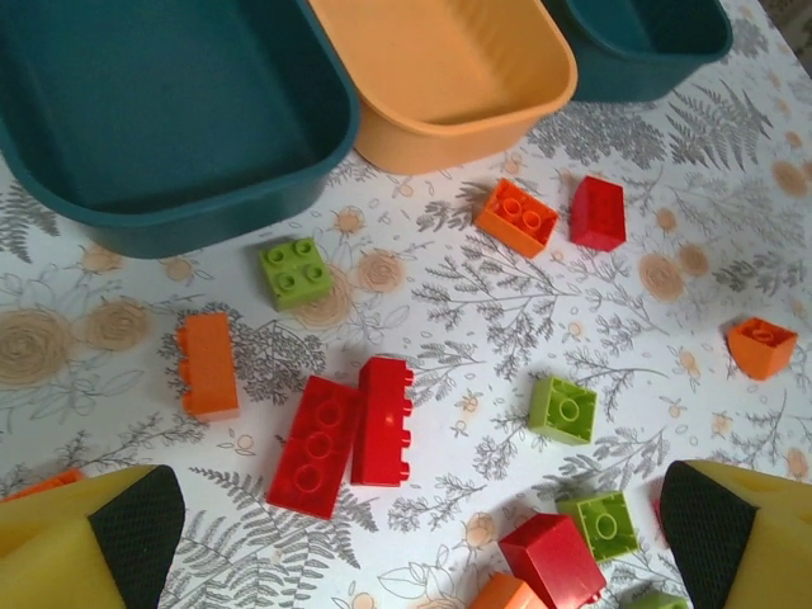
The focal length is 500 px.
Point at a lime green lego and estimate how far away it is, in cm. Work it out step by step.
Position in the image: (300, 278)
Opposite edges: (286, 243), (306, 302)
Size in pixels = sqrt((306 - 286)^2 + (302 - 243)^2) = 62 px
Physical size: about 3.5 cm
Depth = focal length * physical size / size in pixels = 500 * 3.5 / 62 = 28.2 cm
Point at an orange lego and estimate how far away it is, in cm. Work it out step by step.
Position in the image: (517, 218)
Opposite edges: (488, 201), (548, 239)
Size in pixels = sqrt((548 - 488)^2 + (239 - 201)^2) = 71 px
Physical size: about 4.8 cm
Depth = focal length * physical size / size in pixels = 500 * 4.8 / 71 = 33.8 cm
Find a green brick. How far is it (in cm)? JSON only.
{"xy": [602, 517], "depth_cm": 27.6}
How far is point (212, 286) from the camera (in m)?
0.28
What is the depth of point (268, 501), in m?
0.23
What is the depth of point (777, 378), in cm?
37.4
